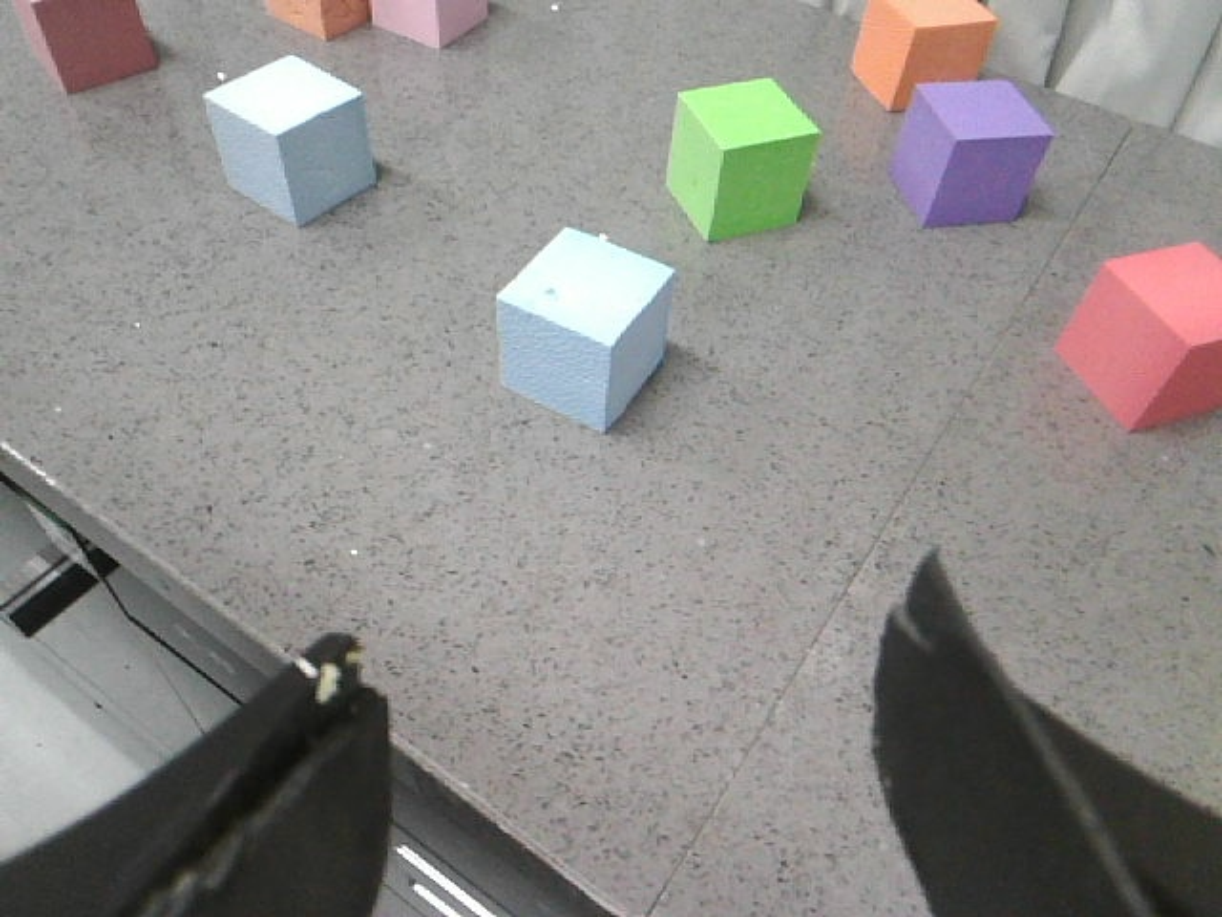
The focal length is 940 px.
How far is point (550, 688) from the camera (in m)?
0.362
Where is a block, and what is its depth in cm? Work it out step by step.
Location: (583, 316)
Edges: (546, 406), (615, 244)
Size in the image = sqrt((615 - 546)^2 + (406 - 244)^2) = 176 px
True size ≈ 8.3 cm
Distance from the camera = focal length * true size / size in the image = 940 * 8.3 / 176 = 44.3 cm
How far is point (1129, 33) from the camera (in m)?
0.636
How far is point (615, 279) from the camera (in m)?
0.428
